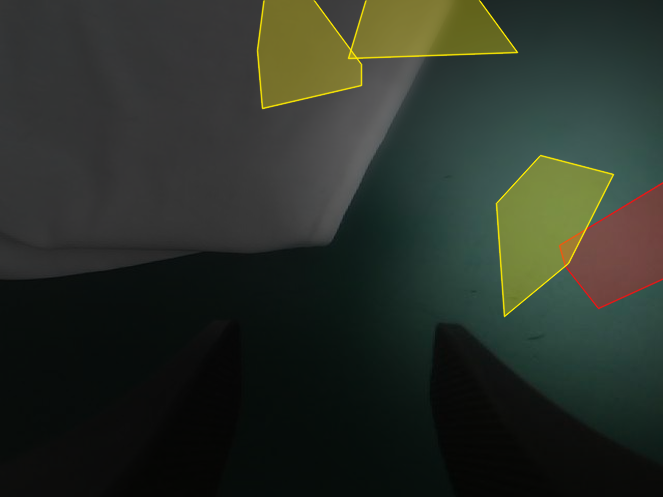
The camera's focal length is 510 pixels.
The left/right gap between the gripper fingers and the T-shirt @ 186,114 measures 6.9 cm to the left.
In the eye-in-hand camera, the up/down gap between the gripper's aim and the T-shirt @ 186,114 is 3.6 cm up.
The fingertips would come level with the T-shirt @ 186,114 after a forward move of 14.2 cm.
